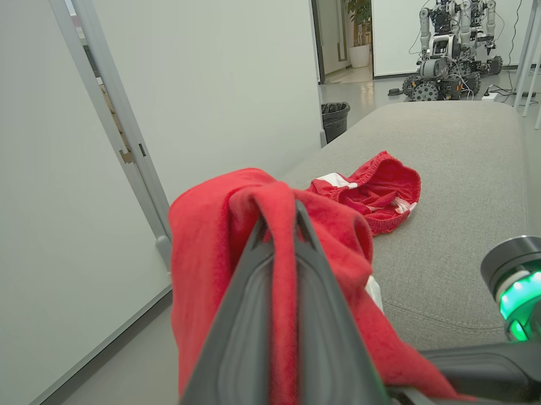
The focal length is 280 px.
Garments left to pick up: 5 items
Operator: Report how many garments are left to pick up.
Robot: 5 items
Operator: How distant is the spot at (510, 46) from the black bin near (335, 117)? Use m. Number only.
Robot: 2.77
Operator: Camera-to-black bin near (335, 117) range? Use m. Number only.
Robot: 1.44
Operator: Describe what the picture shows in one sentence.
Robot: A gripper holds a piece of red fabric above a grey upholstered surface where another red and white cloth item lies, with wheeled robots in the background.
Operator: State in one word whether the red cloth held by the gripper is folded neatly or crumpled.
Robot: Crumpled
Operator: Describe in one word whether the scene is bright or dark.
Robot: Bright
